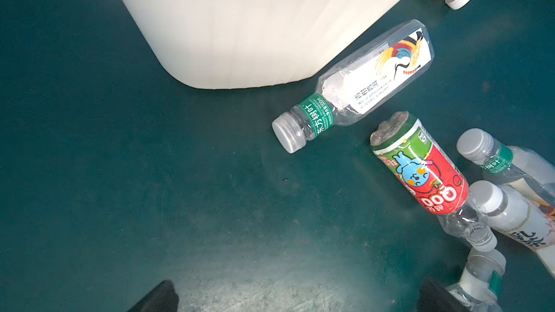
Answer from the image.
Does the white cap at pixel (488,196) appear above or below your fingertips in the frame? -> In the frame, the white cap at pixel (488,196) is above the fingertips.
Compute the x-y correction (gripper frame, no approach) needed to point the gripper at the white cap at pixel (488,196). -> Go 258 mm right and 123 mm down.
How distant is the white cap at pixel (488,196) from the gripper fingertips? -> 348 mm from the fingertips.
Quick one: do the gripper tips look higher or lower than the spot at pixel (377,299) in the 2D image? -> In the 2D image, the gripper tips appear higher than the spot at pixel (377,299).
